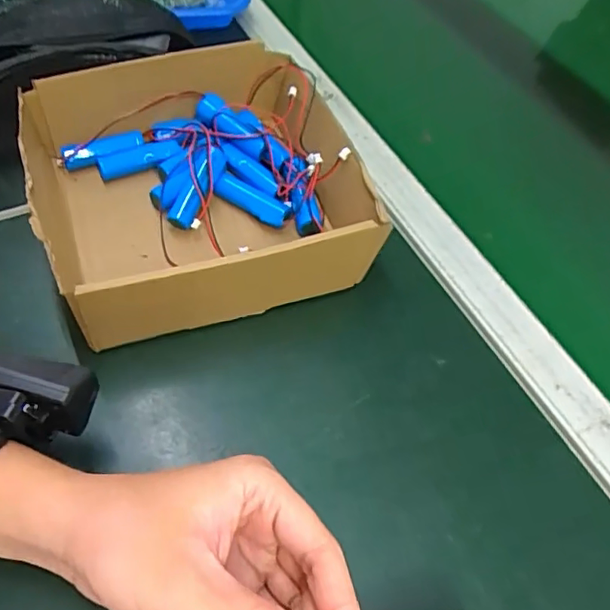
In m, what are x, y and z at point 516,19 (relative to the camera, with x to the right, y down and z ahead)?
(0.316, -0.439, 0.938)

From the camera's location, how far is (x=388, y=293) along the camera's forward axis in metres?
0.400

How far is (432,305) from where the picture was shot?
0.399m

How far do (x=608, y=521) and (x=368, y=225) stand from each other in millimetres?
212

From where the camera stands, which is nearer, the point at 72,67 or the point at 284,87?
the point at 72,67

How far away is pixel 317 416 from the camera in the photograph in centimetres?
34.7

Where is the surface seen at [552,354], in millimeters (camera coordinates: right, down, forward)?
(160, 34, 395)

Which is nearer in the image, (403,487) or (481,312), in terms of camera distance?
(403,487)

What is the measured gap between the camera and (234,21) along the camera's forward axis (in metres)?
0.578

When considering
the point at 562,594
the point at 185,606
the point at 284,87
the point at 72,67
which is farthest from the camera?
the point at 284,87

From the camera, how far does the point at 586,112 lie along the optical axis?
0.860 metres

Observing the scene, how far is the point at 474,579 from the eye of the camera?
0.301 meters

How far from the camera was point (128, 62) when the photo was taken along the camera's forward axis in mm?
418

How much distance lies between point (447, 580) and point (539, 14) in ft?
2.914

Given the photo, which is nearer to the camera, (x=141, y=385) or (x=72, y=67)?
(x=141, y=385)

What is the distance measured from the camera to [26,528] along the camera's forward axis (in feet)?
0.707

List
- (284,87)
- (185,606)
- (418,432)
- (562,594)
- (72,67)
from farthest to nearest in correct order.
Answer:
(284,87) > (72,67) > (418,432) > (562,594) > (185,606)

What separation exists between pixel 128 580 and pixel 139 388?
0.163 m

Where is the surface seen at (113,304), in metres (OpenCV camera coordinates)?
(-0.112, 0.000, 0.309)

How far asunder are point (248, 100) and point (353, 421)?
0.292 m

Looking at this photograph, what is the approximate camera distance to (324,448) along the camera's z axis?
0.338 m

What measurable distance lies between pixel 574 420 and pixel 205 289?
24.2 cm

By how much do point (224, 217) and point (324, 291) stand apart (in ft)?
0.334
